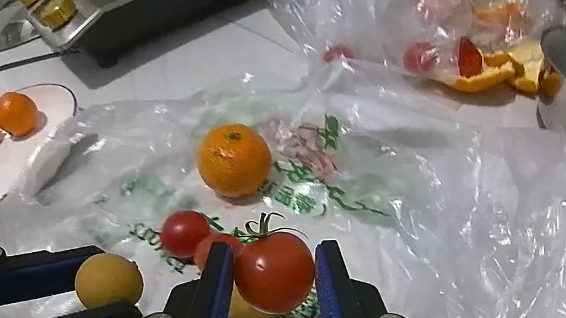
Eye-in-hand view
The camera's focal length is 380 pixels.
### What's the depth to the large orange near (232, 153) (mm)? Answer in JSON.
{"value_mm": 216}

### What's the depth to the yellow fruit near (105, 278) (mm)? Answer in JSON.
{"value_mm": 121}

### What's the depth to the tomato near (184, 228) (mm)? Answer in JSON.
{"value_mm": 194}

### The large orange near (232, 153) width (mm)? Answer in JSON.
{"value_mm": 44}

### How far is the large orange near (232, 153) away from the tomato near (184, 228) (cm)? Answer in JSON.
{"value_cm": 5.1}

